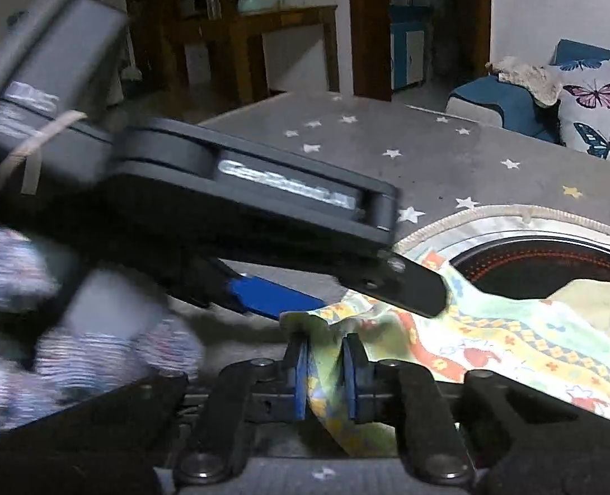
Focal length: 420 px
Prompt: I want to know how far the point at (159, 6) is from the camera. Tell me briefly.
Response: The depth of the point at (159, 6) is 353.1 centimeters.

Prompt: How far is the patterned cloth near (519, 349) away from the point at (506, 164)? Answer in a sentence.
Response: Measured point to point, the patterned cloth near (519, 349) and the point at (506, 164) are 31.1 centimeters apart.

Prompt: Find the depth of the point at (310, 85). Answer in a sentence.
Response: From the lens, the point at (310, 85) is about 265.6 centimeters away.

